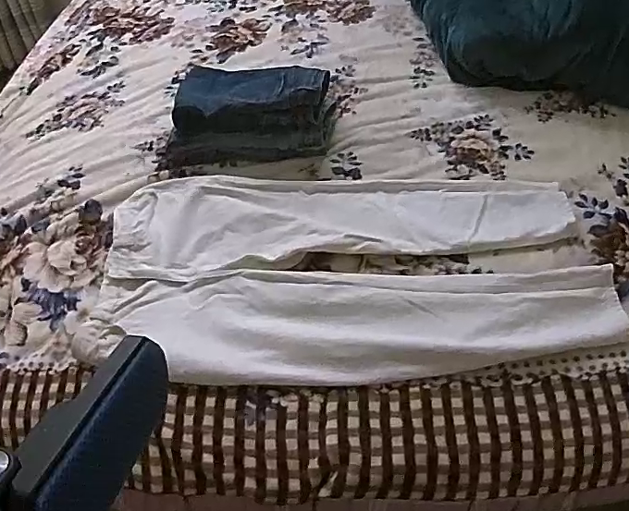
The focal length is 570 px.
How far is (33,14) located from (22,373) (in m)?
1.984

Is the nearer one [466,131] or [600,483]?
[600,483]

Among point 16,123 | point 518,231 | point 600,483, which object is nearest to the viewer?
point 600,483

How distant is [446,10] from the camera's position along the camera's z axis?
1.128 metres

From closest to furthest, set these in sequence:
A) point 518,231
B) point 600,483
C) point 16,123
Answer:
point 600,483
point 518,231
point 16,123

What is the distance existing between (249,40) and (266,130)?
18.72 inches

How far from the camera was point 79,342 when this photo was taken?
0.802 meters

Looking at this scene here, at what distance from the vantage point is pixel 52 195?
103.8 cm

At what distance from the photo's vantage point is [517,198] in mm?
901

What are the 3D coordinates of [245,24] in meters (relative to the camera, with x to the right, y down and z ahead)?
(-0.195, -0.602, 1.393)

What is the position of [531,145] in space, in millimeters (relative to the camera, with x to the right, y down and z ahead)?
(406, -203, 987)

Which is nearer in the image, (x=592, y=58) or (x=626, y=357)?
(x=626, y=357)

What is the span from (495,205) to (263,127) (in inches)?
16.81

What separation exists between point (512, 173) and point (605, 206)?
178 millimetres

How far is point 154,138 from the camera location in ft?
3.634

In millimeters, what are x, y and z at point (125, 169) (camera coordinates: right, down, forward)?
(-374, -159, 1052)

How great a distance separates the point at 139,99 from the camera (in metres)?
1.216

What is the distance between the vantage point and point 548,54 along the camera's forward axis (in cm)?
101.2

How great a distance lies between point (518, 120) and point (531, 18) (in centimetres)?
22.0

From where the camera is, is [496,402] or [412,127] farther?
[412,127]

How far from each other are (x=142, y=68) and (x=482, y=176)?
2.863ft

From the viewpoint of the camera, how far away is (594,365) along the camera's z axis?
70.3 centimetres

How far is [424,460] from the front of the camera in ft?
2.153
